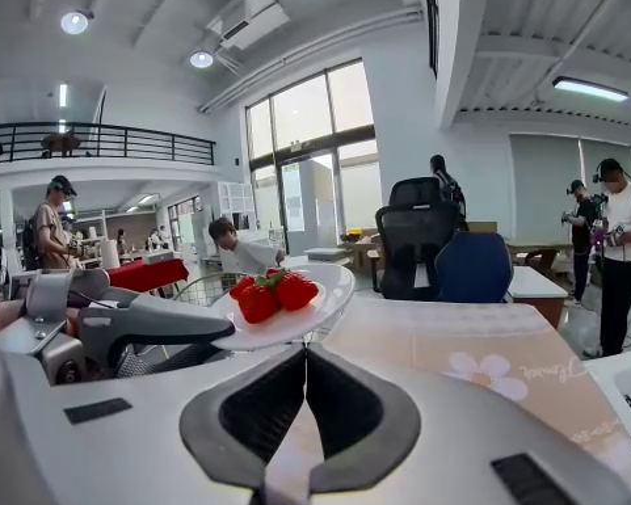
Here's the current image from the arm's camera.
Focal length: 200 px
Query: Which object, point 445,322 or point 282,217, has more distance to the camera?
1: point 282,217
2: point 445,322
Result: 1
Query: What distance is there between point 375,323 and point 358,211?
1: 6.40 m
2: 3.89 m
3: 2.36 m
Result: 2
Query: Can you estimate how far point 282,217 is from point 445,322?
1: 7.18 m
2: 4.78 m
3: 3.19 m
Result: 2
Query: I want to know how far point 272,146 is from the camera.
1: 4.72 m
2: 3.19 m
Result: 1
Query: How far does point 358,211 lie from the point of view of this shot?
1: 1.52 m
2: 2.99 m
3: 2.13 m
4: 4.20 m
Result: 4
